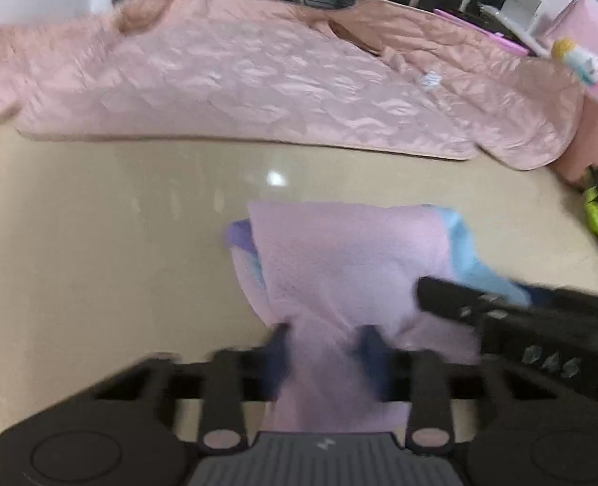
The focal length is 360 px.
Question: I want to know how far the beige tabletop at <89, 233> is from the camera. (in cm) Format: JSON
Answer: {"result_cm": 19.9}

